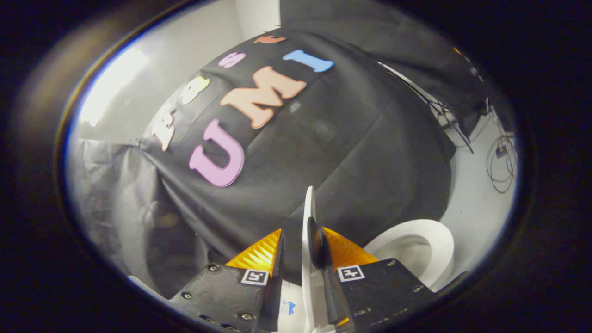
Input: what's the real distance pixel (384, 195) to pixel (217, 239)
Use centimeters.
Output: 75.5 cm
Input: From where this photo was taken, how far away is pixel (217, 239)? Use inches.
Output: 22.1 in
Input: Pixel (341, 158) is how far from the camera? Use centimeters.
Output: 56.3 cm
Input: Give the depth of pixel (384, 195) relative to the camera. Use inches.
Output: 20.9 in
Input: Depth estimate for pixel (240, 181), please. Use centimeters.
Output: 61.4 cm
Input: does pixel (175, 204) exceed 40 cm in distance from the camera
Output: Yep
